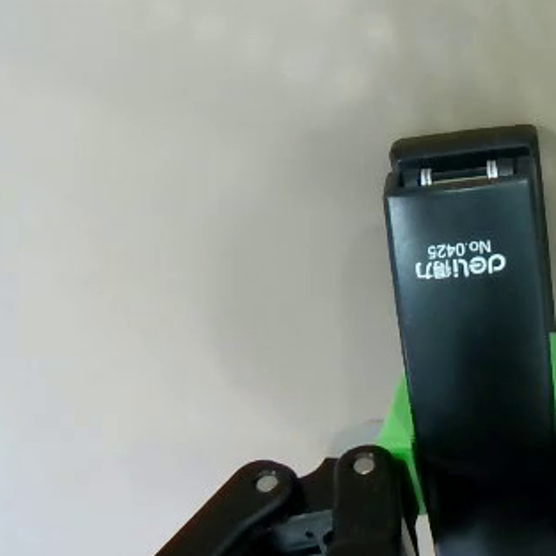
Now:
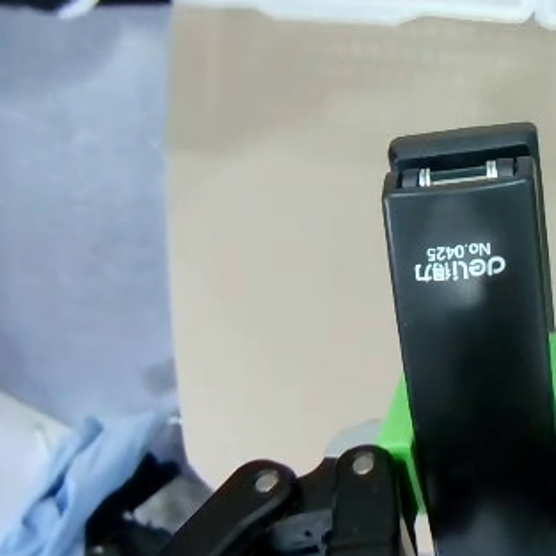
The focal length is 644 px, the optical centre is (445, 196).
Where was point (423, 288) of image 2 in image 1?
moved
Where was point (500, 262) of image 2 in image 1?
moved
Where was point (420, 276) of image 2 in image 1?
moved
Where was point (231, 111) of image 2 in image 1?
out of view
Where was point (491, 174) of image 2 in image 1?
moved
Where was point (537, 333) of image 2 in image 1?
on the gripper
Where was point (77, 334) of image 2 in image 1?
out of view
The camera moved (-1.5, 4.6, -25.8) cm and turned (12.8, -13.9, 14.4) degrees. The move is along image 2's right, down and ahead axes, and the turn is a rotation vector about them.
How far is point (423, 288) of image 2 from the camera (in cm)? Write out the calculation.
Match in image 1: it moved, so can't triangulate
Depth by eye ≈ 11.4 cm
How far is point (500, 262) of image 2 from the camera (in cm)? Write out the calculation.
Match in image 1: it moved, so can't triangulate
Depth by eye ≈ 11.3 cm
